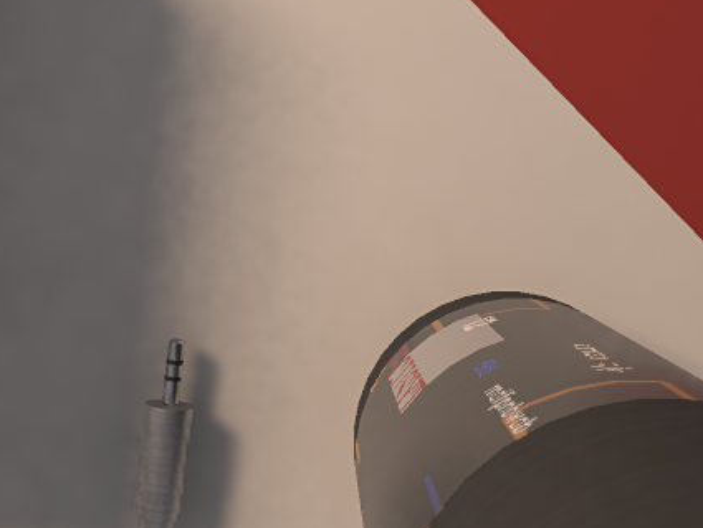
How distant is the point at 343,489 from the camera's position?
10.64 inches

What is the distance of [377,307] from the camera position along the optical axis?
0.877ft

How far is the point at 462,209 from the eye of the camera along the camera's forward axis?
266mm

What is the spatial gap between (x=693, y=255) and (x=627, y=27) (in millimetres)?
51

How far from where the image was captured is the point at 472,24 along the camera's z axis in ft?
0.862

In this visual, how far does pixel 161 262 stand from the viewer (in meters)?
0.265

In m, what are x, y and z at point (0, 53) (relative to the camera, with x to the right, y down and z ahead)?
(-0.074, -0.045, 0.260)

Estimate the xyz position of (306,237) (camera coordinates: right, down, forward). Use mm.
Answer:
(-10, -6, 265)

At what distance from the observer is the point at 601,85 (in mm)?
265

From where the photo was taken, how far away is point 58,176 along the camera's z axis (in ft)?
0.861

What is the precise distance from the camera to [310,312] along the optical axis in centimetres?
26.7
